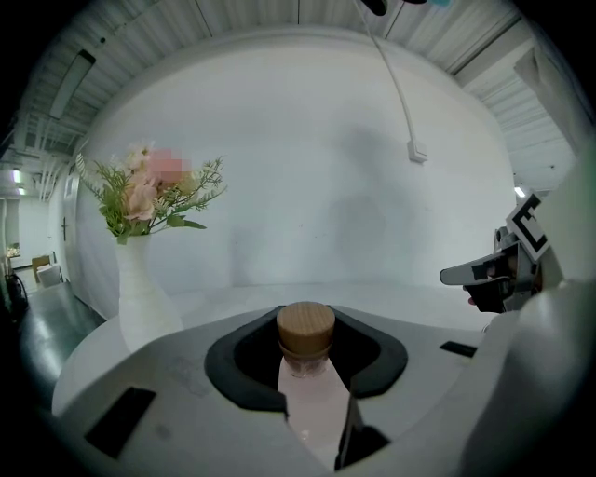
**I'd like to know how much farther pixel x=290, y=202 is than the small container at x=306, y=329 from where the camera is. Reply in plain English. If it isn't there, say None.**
41.3 cm farther.

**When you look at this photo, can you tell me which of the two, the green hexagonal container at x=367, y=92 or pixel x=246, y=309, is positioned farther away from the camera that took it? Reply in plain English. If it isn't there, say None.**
None

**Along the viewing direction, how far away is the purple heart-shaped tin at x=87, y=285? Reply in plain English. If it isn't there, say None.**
None

